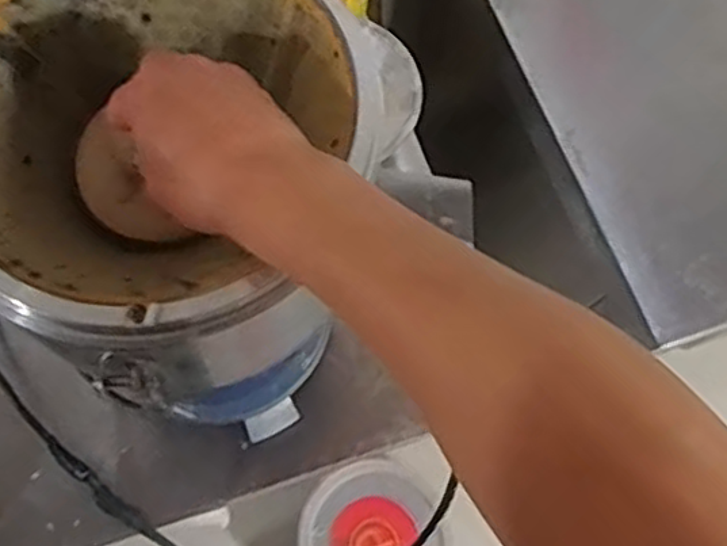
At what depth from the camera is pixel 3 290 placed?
357mm

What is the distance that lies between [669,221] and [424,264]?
0.54 m

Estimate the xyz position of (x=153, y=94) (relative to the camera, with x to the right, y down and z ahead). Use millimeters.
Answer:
(-100, -85, 373)

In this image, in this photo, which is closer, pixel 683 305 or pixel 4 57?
pixel 4 57

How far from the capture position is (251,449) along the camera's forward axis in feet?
2.46

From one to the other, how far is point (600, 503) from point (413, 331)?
3.32 inches

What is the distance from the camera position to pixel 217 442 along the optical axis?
2.454ft

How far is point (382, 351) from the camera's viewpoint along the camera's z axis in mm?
304

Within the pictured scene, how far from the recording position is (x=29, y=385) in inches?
30.39

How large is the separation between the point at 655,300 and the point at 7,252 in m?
0.58

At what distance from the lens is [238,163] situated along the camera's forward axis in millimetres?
342

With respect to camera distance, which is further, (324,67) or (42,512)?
(42,512)

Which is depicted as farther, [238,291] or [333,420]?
[333,420]

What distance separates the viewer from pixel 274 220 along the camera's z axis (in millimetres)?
334

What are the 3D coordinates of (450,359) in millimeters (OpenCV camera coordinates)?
(29, 29, 288)

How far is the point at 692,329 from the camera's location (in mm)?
746

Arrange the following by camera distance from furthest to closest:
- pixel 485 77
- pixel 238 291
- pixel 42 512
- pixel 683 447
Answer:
pixel 485 77 > pixel 42 512 > pixel 238 291 > pixel 683 447

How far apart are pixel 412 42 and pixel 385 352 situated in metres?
0.95

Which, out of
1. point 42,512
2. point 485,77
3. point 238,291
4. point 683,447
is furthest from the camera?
point 485,77

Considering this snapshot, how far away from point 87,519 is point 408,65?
531mm

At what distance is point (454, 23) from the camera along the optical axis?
1143mm

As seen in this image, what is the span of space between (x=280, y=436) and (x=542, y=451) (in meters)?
0.51

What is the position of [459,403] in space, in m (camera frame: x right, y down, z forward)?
(0.032, 0.043, 0.281)
